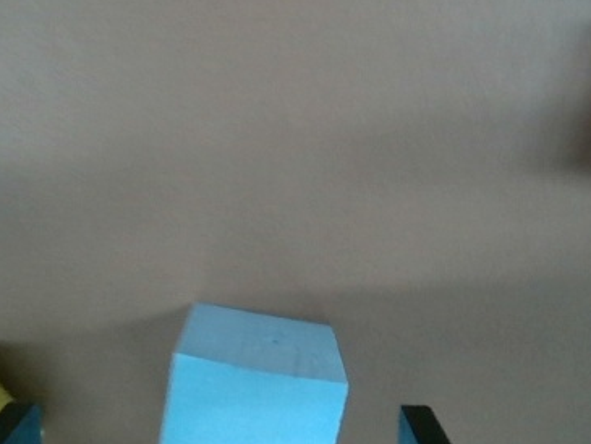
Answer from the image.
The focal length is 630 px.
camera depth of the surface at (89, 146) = 25.6 cm
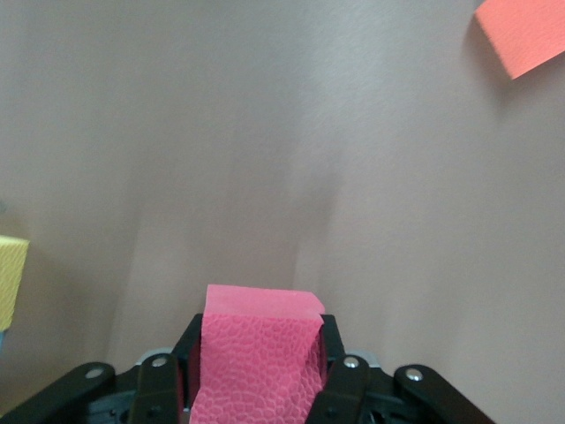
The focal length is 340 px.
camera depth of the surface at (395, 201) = 25.1 cm
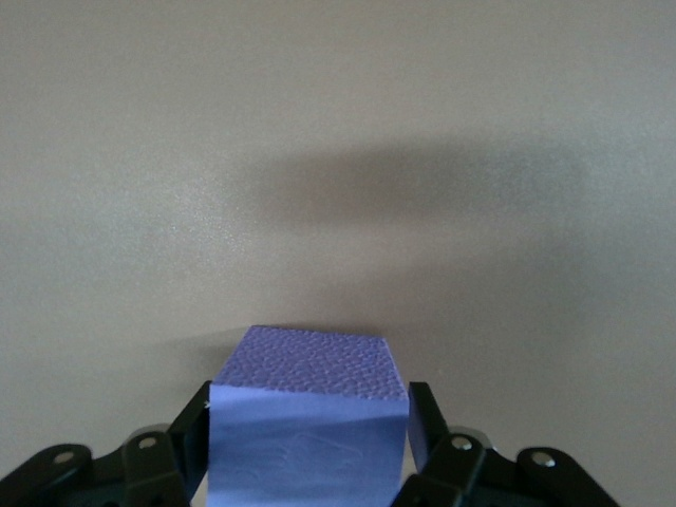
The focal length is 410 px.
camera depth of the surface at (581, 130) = 17.3 cm
